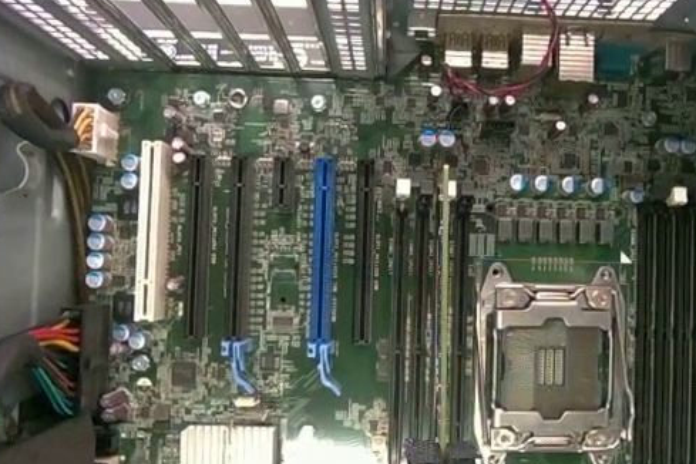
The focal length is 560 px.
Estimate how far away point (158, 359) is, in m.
0.273
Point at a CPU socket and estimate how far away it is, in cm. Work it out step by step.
Pixel: (552, 392)
Endpoints: (553, 285), (553, 451)
Size in the image = 451 - 285 = 166 px
True size: about 8.2 cm
Distance = focal length * true size / size in the image = 560 * 8.2 / 166 = 27.7 cm
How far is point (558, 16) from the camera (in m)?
0.250
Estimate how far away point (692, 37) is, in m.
0.264
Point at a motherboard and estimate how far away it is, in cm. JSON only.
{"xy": [348, 271], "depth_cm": 27.8}
